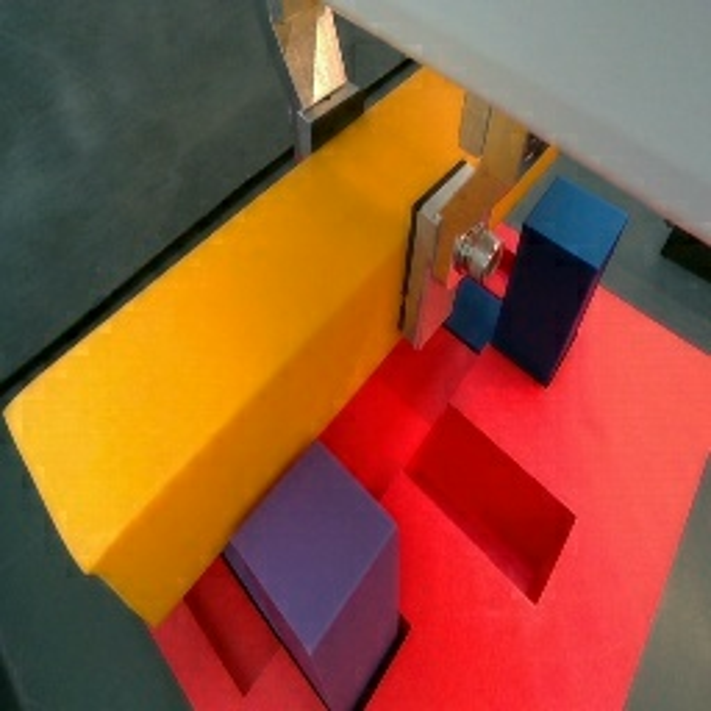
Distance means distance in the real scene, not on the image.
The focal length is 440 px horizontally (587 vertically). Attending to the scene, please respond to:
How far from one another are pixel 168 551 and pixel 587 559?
150mm

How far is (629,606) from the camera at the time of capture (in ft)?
0.509

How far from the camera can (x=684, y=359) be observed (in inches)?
8.01

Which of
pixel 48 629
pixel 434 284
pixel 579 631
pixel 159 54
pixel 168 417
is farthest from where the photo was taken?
pixel 159 54

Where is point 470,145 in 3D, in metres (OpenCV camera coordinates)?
(0.030, -0.038, 0.104)

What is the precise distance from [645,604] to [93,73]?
0.379m

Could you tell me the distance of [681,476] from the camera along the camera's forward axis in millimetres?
177

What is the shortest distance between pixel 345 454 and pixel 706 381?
0.549ft

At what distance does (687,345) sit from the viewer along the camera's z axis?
0.680ft

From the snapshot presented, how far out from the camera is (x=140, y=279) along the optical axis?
316 millimetres

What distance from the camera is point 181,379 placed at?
9.4 centimetres

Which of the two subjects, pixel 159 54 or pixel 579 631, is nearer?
pixel 579 631

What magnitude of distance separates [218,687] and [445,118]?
0.526ft

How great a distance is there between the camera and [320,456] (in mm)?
116

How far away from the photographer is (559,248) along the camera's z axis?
0.535 feet

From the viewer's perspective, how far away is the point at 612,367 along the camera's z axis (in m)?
0.203

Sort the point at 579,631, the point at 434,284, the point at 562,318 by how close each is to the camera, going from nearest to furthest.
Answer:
the point at 434,284 → the point at 579,631 → the point at 562,318

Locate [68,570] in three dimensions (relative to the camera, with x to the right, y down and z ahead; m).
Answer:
(-0.142, 0.081, 0.219)

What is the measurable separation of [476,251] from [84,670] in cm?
21.8

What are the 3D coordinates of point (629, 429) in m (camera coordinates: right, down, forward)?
(0.123, 0.023, 0.188)

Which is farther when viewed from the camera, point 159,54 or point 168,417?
point 159,54

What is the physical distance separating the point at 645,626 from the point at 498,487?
0.064 m
